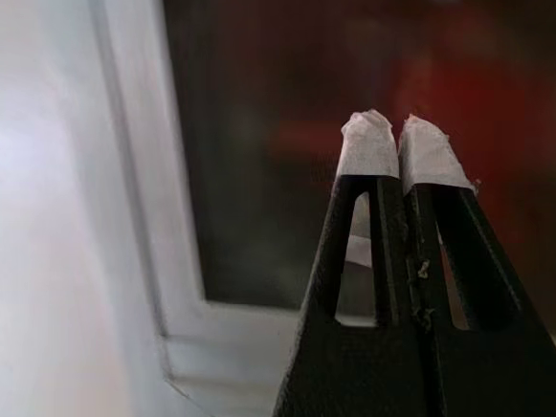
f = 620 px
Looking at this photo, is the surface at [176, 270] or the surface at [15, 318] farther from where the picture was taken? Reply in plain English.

The surface at [15, 318], it's more distant.

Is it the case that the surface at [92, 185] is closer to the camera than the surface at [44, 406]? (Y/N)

Y.

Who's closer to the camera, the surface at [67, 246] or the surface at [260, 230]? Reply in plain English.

the surface at [260, 230]

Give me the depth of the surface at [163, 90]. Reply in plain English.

Around 36.5 centimetres.

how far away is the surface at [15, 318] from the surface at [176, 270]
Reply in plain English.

Somewhere around 48.3 centimetres.

